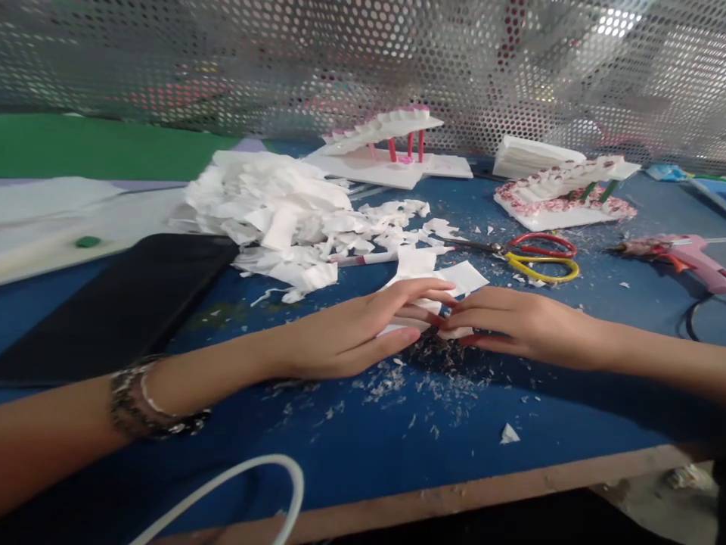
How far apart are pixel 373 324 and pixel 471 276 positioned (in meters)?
0.13

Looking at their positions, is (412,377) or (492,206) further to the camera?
(492,206)

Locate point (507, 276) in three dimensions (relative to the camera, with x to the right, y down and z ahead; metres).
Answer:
(0.152, 0.006, 0.230)

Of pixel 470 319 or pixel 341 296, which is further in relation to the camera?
pixel 341 296

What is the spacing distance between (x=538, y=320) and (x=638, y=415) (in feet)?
0.49

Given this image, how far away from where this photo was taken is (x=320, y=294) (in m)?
0.25

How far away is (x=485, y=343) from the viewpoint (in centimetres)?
16.1

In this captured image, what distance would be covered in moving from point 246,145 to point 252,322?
424 millimetres

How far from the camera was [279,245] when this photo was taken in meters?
0.27

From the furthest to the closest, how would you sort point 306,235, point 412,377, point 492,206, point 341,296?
point 492,206 → point 306,235 → point 341,296 → point 412,377

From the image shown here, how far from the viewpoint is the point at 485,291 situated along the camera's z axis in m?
0.16

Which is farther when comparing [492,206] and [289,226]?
[492,206]

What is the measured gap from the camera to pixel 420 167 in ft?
1.22

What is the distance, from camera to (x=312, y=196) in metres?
0.29

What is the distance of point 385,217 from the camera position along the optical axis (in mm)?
298

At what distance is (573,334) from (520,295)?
44 millimetres

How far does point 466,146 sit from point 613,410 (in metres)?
0.53

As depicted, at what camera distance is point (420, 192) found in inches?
14.10

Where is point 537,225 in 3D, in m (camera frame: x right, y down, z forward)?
(0.227, -0.086, 0.268)

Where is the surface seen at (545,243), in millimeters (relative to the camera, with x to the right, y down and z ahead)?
(229, -51, 255)

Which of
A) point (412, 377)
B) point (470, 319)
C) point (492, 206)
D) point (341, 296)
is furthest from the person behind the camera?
point (492, 206)

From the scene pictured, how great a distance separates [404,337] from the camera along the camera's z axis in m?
0.15

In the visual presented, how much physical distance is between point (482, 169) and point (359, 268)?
0.34 meters
